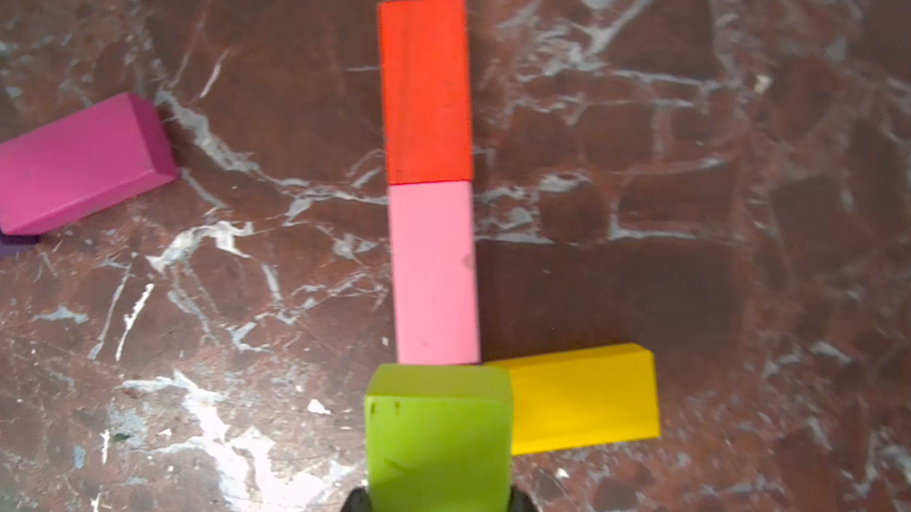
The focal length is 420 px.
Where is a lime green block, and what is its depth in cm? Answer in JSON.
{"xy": [439, 412], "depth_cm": 8.4}
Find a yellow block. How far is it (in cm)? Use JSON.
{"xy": [584, 396], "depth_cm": 15.0}
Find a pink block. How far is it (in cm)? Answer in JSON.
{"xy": [94, 158], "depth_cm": 14.9}
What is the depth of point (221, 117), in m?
0.162
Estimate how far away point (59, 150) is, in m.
0.149
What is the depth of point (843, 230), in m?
0.159
